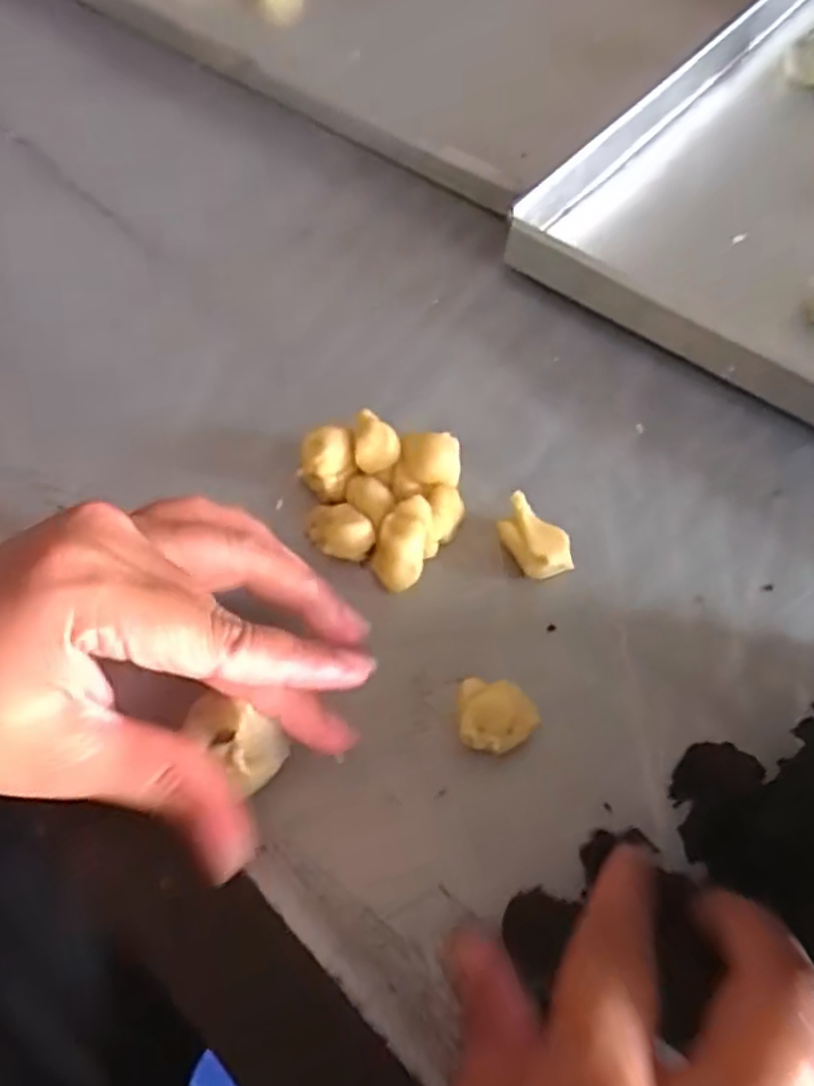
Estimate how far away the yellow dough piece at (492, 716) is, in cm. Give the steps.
Opposite edges: (456, 716), (539, 716)
Actual size ≈ 2.9 cm
Apparent size = 539 - 456 = 83 px
Focal length ≈ 770 px
Depth = focal length * actual size / apparent size = 770 * 2.9 / 83 = 26.9 cm
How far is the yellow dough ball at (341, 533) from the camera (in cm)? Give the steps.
Opposite edges: (306, 532), (375, 532)
Actual size ≈ 2.7 cm
Apparent size = 375 - 306 = 69 px
Depth = focal length * actual size / apparent size = 770 * 2.7 / 69 = 30.1 cm
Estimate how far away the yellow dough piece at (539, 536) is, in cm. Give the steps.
Opposite edges: (511, 510), (573, 568)
Actual size ≈ 3.3 cm
Apparent size = sqrt((573 - 511)^2 + (568 - 510)^2) = 85 px
Depth = focal length * actual size / apparent size = 770 * 3.3 / 85 = 29.9 cm
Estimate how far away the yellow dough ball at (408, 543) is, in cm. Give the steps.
Opposite edges: (430, 505), (379, 582)
Actual size ≈ 3.6 cm
Apparent size = sqrt((430 - 379)^2 + (582 - 505)^2) = 92 px
Depth = focal length * actual size / apparent size = 770 * 3.6 / 92 = 30.1 cm
